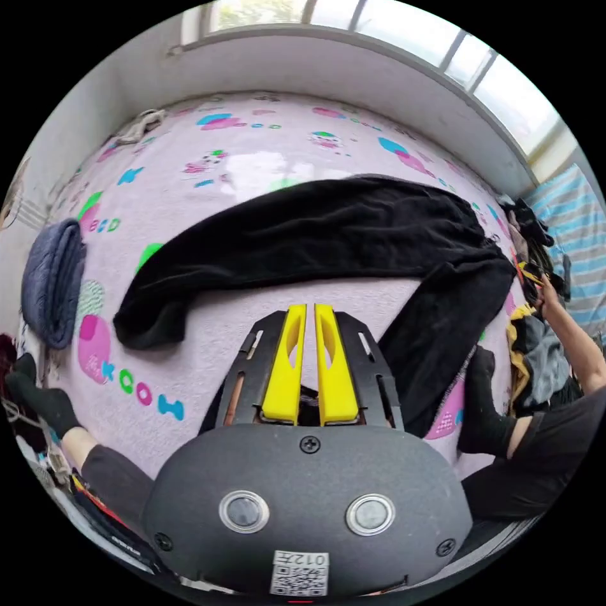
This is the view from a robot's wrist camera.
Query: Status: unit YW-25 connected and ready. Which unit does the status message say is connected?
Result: YW-25
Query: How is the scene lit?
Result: By daylight from the windows
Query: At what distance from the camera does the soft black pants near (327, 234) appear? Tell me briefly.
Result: Depth: 267 mm.
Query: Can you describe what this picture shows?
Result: A round fisheye view shows a gripper in front of a dark garment on a patterned surface, with a person's legs on both sides and windows at the back.
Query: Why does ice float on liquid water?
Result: Ice is less dense than liquid water because its molecules spread farther apart when it freezes.
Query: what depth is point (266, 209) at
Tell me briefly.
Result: It's about 243 mm away.
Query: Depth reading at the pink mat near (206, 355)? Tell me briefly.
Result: I'd estimate 205 mm.
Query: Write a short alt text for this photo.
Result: A gripper with yellow jaws points toward black pants spread on a pale pink patterned cover.
